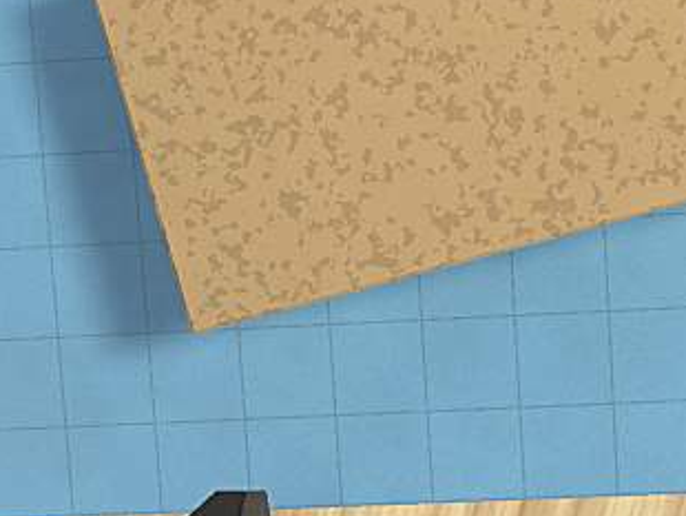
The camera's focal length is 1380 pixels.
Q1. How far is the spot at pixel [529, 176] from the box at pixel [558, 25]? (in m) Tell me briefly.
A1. roughly 0.026 meters

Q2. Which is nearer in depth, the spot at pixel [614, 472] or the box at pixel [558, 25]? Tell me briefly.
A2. The box at pixel [558, 25], I think.

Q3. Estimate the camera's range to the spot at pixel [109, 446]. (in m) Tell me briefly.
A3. 0.288 meters, roughly.

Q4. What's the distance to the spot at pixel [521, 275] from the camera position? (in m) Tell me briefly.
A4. Estimated at 0.271 meters.

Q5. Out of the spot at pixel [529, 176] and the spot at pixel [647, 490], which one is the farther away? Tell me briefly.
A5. The spot at pixel [647, 490], it's more distant.

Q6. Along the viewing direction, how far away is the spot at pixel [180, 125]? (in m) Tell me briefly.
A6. Estimated at 0.245 meters.

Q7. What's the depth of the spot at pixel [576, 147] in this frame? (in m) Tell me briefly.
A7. Somewhere near 0.236 meters.

